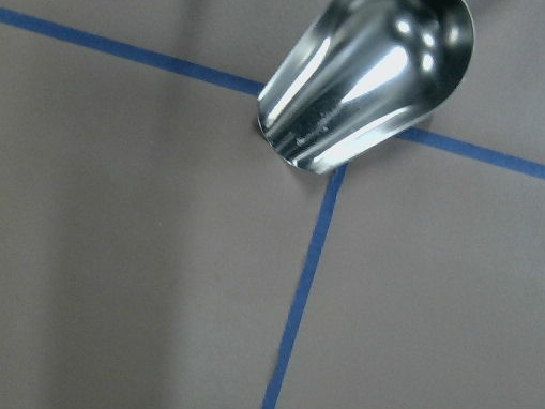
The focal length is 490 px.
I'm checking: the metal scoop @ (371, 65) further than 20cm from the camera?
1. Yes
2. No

1

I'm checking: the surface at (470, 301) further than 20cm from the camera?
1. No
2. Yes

2

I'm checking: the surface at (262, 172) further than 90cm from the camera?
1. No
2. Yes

1

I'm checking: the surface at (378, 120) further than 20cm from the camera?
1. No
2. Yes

2

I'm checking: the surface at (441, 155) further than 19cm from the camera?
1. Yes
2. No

1

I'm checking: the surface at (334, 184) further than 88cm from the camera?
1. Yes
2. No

2

